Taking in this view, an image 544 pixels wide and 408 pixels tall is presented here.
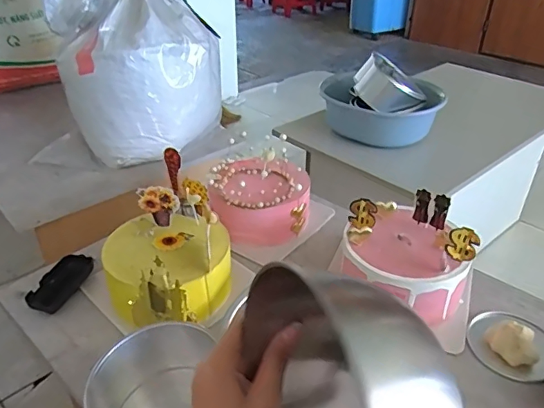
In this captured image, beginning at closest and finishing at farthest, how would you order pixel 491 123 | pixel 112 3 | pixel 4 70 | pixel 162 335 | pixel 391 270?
1. pixel 162 335
2. pixel 391 270
3. pixel 112 3
4. pixel 4 70
5. pixel 491 123

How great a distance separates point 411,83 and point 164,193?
0.80 metres

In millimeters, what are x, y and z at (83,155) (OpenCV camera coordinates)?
(-438, -112, 1097)

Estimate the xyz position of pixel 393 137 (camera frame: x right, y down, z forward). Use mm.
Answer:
(314, -170, 1219)

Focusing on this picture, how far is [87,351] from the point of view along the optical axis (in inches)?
24.61

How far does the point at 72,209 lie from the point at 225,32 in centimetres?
179.8

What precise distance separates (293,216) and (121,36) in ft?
1.75

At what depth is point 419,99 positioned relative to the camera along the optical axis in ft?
3.88

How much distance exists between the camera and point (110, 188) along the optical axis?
3.349 ft

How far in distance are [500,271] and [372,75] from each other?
30.19 inches

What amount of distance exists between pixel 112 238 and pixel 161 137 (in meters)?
0.40

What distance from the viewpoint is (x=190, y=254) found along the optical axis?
670 mm

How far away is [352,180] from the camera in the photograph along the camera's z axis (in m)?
1.37

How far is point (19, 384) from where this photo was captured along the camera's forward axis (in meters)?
1.12

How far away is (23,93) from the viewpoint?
1.41 meters

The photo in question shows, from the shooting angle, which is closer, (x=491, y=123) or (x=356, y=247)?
(x=356, y=247)

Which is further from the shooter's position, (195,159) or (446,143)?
(446,143)

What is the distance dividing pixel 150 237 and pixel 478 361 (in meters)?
0.47

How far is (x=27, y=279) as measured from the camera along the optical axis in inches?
28.55

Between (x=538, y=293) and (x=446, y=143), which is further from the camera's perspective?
(x=446, y=143)

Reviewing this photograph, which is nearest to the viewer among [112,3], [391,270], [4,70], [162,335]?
[162,335]

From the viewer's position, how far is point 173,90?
1009 mm

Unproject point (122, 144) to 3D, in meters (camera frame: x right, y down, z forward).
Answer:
(-0.322, -0.128, 1.009)
